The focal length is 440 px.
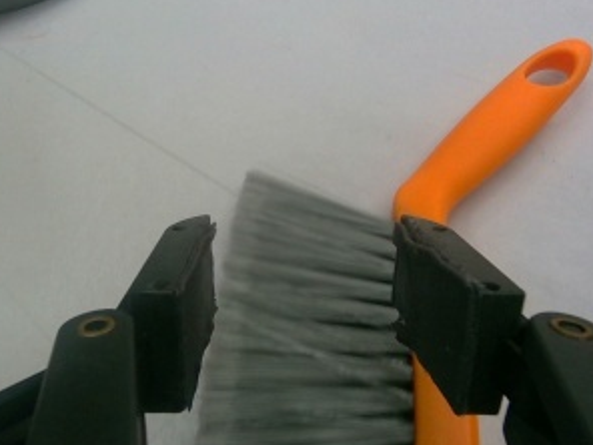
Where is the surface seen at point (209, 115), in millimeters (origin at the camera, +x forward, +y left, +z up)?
(215, 44, 53)

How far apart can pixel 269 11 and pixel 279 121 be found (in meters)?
0.089

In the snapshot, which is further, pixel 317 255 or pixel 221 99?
pixel 221 99

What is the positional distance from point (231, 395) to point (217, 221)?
7.1cm

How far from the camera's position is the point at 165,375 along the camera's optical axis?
7.0cm

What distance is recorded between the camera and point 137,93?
0.756 feet

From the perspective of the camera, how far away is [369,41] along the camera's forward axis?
23.0cm

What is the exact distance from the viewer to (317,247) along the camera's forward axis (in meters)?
0.171

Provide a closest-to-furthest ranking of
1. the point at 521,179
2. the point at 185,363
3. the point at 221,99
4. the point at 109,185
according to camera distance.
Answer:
1. the point at 185,363
2. the point at 521,179
3. the point at 109,185
4. the point at 221,99

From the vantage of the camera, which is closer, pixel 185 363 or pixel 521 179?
pixel 185 363

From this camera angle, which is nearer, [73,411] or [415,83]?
[73,411]

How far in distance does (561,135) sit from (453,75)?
0.054 meters

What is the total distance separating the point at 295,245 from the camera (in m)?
0.173

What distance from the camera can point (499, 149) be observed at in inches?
6.79

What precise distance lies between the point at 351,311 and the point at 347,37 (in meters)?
0.151

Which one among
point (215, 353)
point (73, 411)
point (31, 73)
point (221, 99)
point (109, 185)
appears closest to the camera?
point (73, 411)

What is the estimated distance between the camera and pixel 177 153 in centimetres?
20.5

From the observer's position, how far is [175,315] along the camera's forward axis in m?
0.069

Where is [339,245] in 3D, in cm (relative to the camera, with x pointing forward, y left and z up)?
(17.1, -1.6, -0.9)

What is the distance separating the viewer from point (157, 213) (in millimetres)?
188

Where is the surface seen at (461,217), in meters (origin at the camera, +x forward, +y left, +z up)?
(0.170, -0.062, 0.002)

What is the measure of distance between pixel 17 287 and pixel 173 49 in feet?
0.502

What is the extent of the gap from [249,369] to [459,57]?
0.174 m
